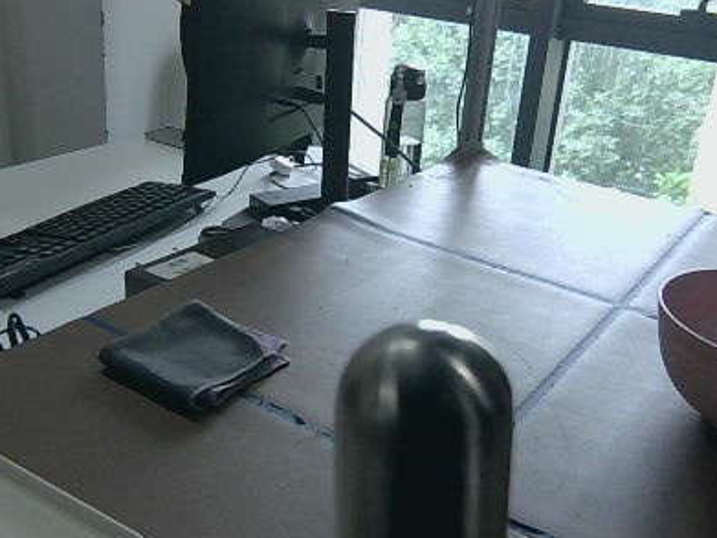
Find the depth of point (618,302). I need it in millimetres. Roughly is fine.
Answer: 931
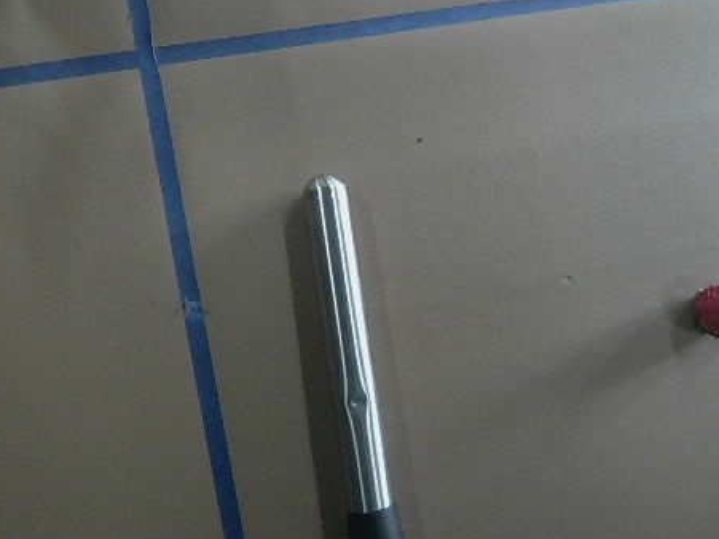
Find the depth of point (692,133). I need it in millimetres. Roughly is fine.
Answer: 427
